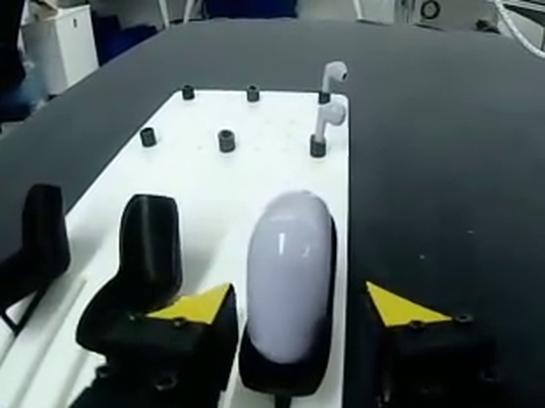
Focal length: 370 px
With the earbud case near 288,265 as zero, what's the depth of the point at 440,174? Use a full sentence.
The difference in camera distance, the point at 440,174 minus the earbud case near 288,265, is 12.8 centimeters.
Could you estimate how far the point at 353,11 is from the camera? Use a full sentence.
From the look of it, the point at 353,11 is 253.5 centimeters from the camera.
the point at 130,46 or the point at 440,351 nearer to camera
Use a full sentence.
When the point at 130,46 and the point at 440,351 are compared by distance to the camera, the closer is the point at 440,351.
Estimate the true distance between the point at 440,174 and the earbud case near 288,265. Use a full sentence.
In the real scene, the point at 440,174 and the earbud case near 288,265 are separated by 17.0 centimeters, point to point.
